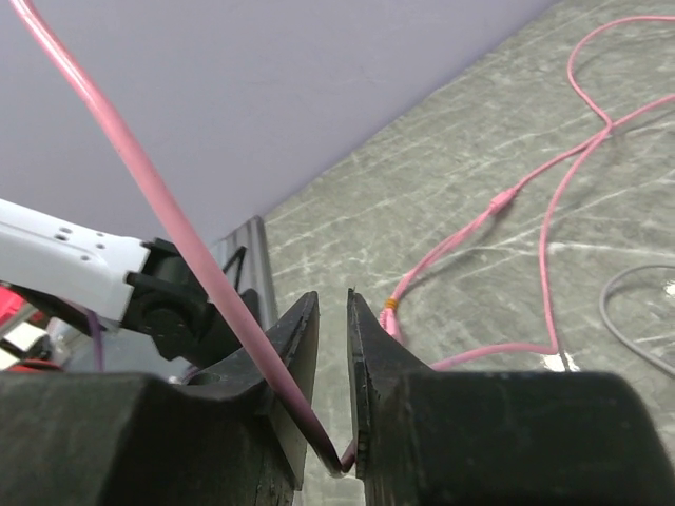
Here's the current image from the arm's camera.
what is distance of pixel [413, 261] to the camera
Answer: ~415 millimetres
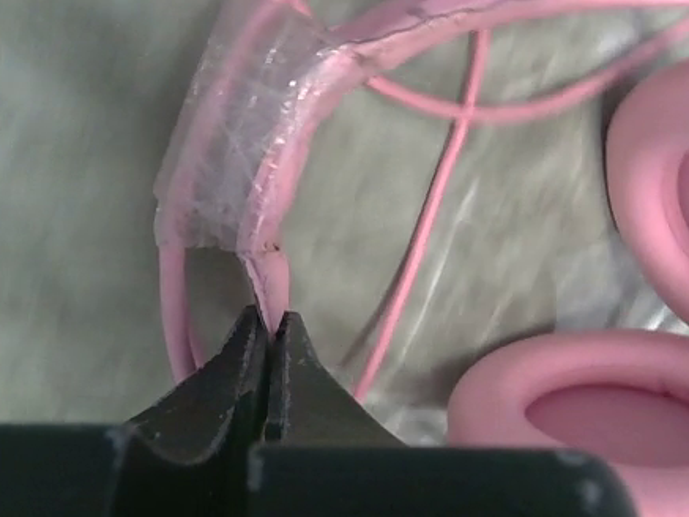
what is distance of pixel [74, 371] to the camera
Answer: ~162 millimetres
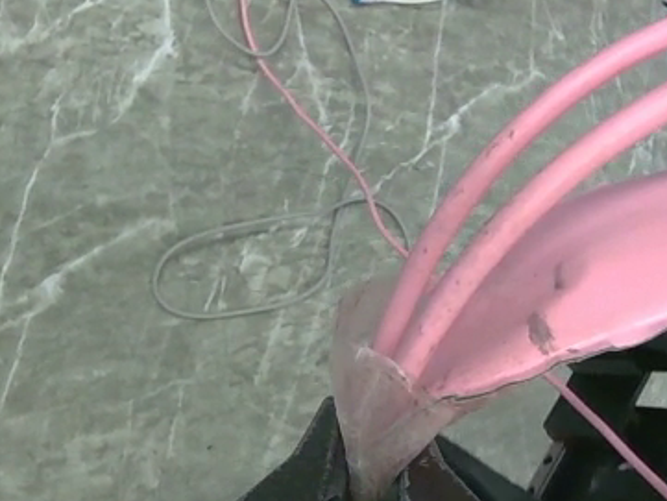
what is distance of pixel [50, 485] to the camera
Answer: ~443 millimetres
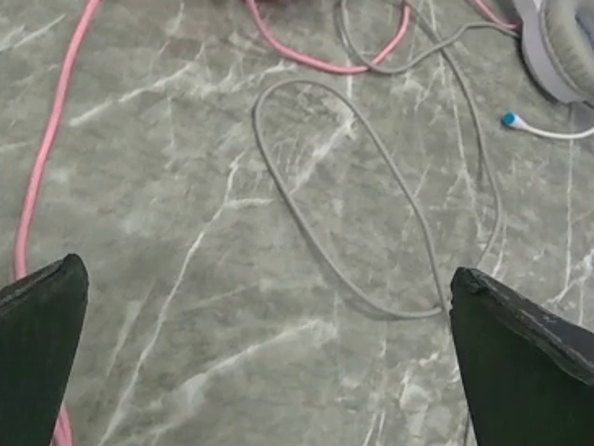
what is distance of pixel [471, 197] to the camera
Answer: ~457 millimetres
